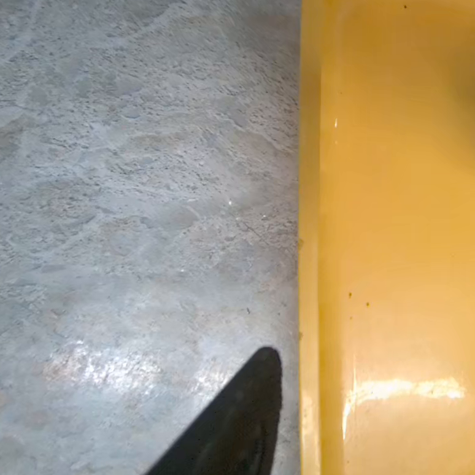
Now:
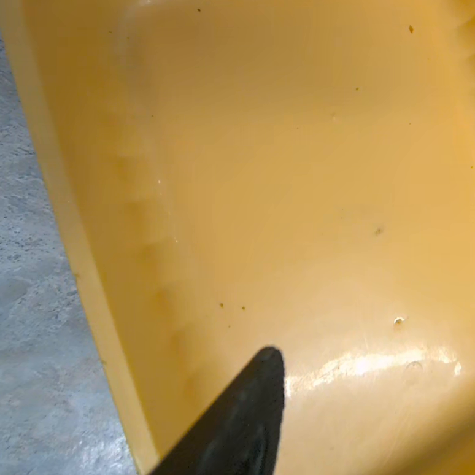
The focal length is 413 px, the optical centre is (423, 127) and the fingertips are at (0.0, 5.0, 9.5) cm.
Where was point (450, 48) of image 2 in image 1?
out of view
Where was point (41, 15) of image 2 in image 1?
out of view
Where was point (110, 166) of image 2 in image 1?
[317, 132]
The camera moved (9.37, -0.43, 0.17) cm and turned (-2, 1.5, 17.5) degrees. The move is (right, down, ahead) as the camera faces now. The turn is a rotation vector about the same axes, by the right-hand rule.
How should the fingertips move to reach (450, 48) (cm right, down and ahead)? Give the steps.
In image 1: out of view, so can't triangulate
Depth: about 30.4 cm
Right of the camera: about 2.0 cm
Down from the camera: about -5.4 cm
Offset = (right, down, depth) - fingertips = (2.0, -5.4, 30.4) - (0.0, 5.0, 9.5) = (2.0, -10.4, 20.9) cm
Is that point where the fingertips would close? no
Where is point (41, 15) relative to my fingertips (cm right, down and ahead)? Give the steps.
In image 1: out of view, so can't triangulate
Depth: about 16.9 cm
Right of the camera: about -15.7 cm
Down from the camera: about -4.4 cm
Offset = (right, down, depth) - fingertips = (-15.7, -4.4, 16.9) - (0.0, 5.0, 9.5) = (-15.7, -9.4, 7.4) cm
Is that point where the fingertips would close? no
